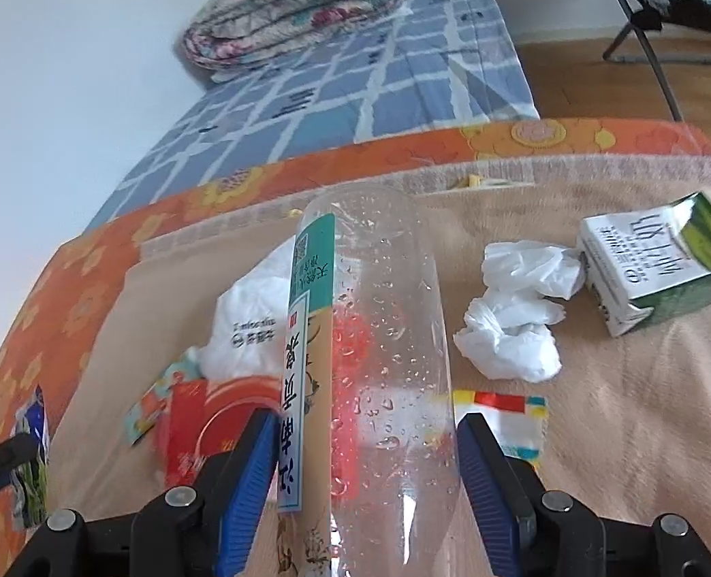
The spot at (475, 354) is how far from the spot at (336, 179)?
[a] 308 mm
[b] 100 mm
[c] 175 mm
[a]
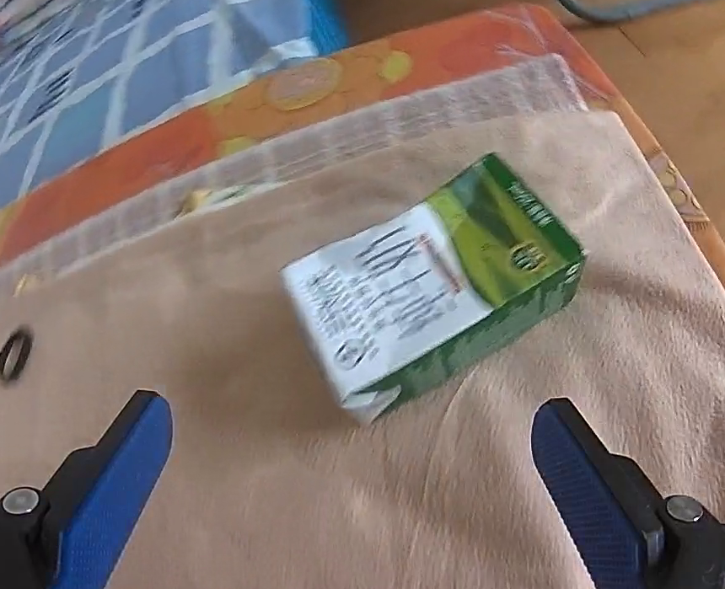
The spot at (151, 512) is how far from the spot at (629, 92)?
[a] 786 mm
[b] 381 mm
[a]
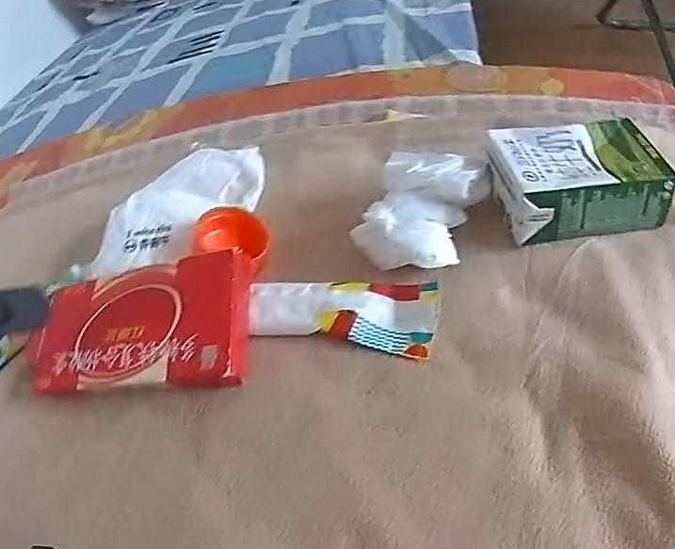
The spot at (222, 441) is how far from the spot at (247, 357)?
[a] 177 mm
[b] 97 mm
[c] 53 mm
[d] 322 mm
[c]
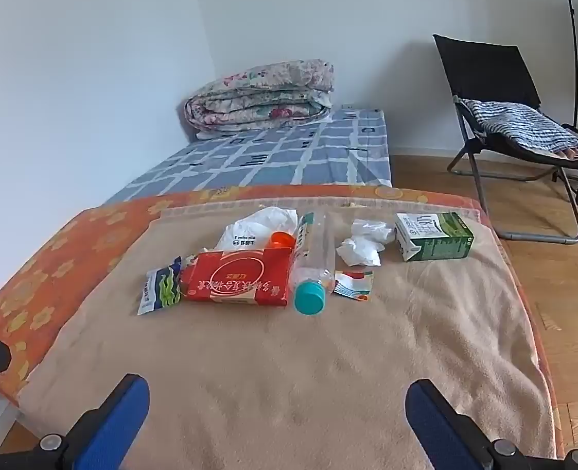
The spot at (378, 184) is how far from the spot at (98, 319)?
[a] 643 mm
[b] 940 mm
[a]
